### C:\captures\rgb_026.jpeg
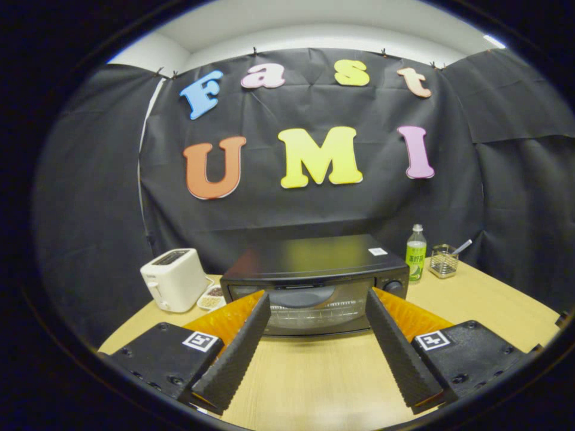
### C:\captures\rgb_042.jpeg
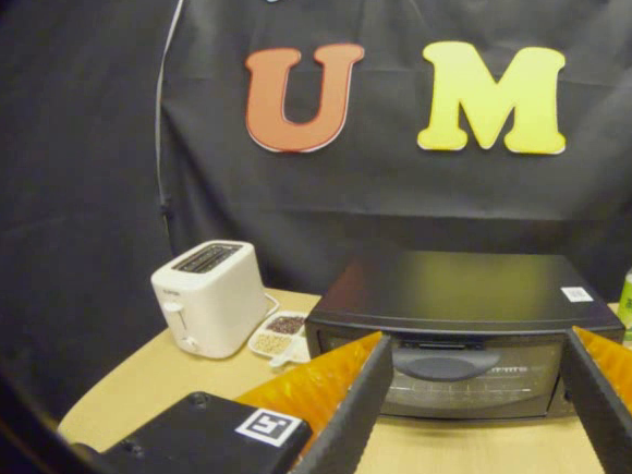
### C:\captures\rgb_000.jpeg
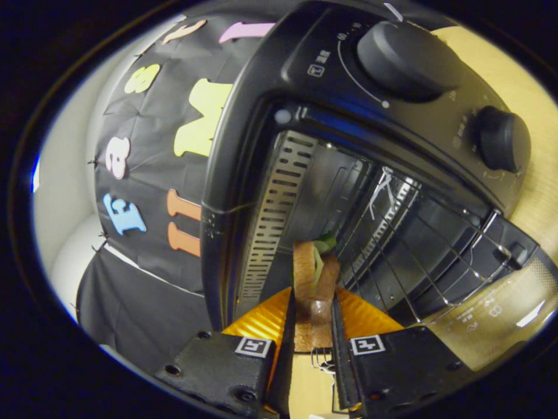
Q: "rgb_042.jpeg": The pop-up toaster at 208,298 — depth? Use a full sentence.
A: The image puts the pop-up toaster at 208,298 at a depth of 52 cm.
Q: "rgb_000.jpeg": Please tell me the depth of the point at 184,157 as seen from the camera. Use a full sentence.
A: From where the picture was taken, the point at 184,157 is about 65 cm away.
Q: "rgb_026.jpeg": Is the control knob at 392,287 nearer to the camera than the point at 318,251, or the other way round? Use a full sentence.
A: Of the point at 318,251 and the control knob at 392,287, the camera is closer to the control knob at 392,287.
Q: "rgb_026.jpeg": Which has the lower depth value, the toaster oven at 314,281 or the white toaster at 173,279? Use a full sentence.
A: For the toaster oven at 314,281 versus the white toaster at 173,279, closer to the camera is the toaster oven.
